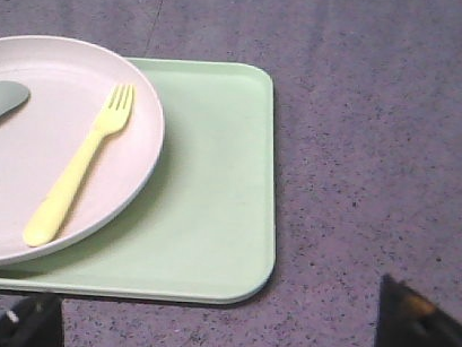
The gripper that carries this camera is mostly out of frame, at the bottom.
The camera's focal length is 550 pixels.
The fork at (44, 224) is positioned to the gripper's left.
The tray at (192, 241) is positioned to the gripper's left.
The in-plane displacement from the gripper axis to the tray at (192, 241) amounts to 1.4 cm left and 9.9 cm down.
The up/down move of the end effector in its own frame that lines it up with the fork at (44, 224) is 9.0 cm down.
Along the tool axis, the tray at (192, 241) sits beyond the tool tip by 23.8 cm.
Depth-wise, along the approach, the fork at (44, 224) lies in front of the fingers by 24.5 cm.
